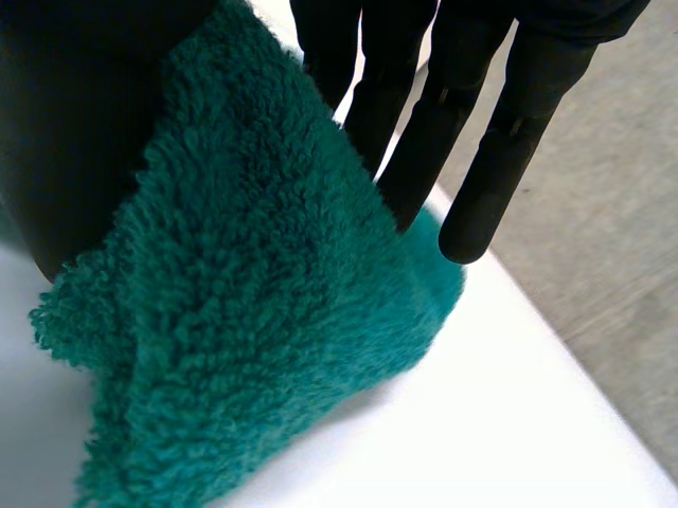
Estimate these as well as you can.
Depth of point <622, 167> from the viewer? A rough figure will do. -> 57 centimeters.
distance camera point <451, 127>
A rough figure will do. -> 13 centimeters.
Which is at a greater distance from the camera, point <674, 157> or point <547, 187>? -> Point <547, 187>.
